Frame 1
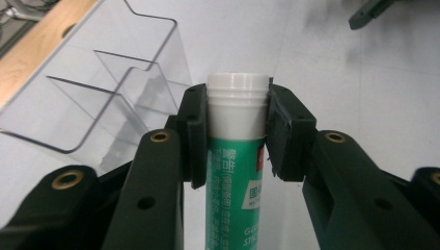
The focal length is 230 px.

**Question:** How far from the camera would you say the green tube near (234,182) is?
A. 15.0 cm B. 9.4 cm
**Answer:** B

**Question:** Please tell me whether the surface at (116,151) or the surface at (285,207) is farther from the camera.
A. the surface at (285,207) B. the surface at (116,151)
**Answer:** A

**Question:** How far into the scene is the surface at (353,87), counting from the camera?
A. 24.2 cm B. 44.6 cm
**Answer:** A

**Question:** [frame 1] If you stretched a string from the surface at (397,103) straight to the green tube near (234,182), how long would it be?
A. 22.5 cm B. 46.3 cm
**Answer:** A

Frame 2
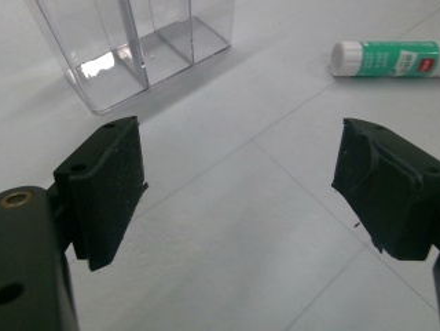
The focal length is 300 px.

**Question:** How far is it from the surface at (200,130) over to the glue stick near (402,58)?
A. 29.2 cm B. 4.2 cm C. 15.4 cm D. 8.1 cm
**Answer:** C

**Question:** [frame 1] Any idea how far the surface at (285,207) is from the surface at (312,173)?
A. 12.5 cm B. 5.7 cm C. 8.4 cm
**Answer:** A

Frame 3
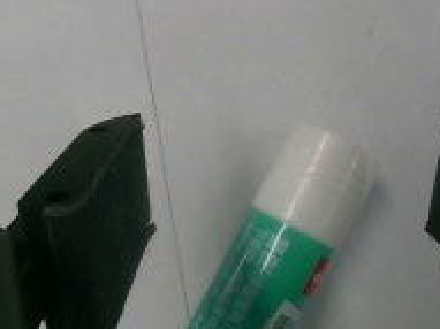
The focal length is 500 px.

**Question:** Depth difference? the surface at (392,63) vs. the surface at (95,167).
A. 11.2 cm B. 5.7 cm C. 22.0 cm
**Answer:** B

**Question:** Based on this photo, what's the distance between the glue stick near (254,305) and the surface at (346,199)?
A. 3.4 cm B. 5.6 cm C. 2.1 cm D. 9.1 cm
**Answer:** A

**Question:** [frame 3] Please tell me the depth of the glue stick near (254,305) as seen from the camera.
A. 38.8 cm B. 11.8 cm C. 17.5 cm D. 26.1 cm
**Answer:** B

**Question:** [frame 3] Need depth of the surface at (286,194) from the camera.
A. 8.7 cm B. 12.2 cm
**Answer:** B

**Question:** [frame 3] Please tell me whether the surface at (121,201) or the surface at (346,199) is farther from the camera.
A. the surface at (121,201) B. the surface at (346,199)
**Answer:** B

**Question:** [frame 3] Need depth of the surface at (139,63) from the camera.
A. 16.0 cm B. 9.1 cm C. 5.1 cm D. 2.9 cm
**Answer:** A

